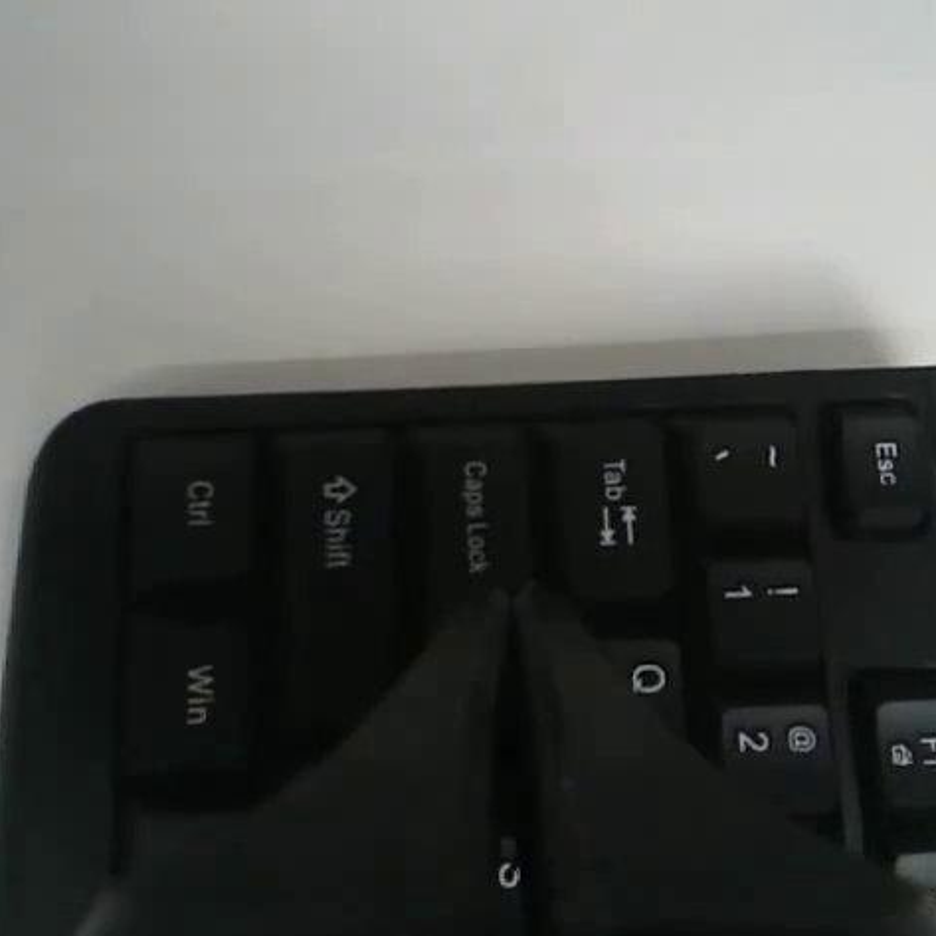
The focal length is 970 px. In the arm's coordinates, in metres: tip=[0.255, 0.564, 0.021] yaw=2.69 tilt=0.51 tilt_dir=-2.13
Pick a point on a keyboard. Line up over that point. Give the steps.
Keyboard: pixel (343, 517)
Going straight down, the gripper lands at: (495, 686)
Error right in the image ≈ -0.022 m
Error up in the image ≈ 0.024 m
Image right, in the arm's axes = (cos(yaw), sin(yaw)) = (cos(2.69), sin(2.69)) = (-0.900, 0.436)
Image up, in the arm's axes = (-sin(yaw), cos(yaw)) = (-0.436, -0.900)
Move = error right × image right + error up × image up = -0.022 × (-0.900, 0.436) + 0.024 × (-0.436, -0.900) = (0.009, -0.031) m
Target = tip + move = (0.255, 0.564) + (0.009, -0.031) = (0.264, 0.533) m
Distance to move = √(0.009² + (-0.031)²) = 0.032 m
Lined up already (within 0.02 m)? 0.032 ≥ 0.02, so no
